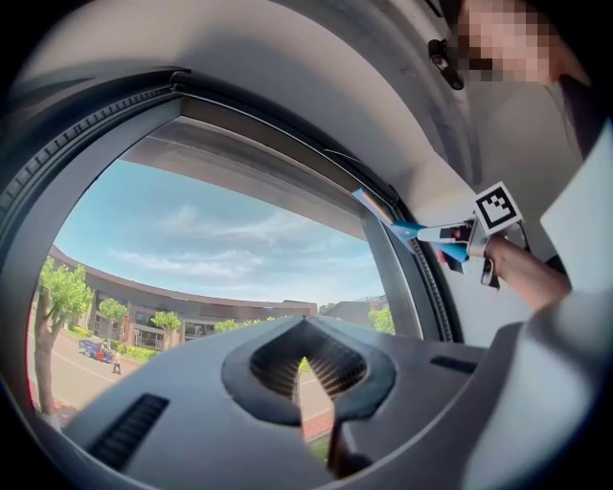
The spot at pixel (261, 231) is farther from the camera than the squeegee near (414, 231) by 9.3cm.
Checking the spot at pixel (415, 207) against the spot at pixel (194, 132), the farther from the camera turns out to be the spot at pixel (415, 207).
From the look of it, the spot at pixel (416, 264) is 41.7cm from the camera.
From the viewpoint of this photo, the spot at pixel (181, 169) is 28.0cm away.
